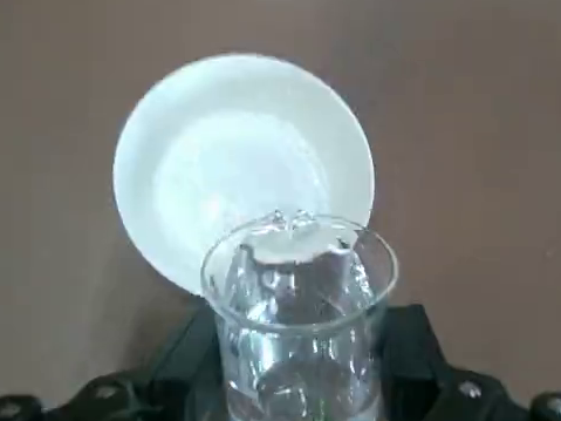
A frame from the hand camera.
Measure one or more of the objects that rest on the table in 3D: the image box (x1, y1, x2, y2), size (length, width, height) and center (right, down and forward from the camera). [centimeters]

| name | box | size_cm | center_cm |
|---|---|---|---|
| white round object | [114, 54, 375, 294] | [11.6, 9.8, 4.5] | [-2.0, -2.2, 23.4] |

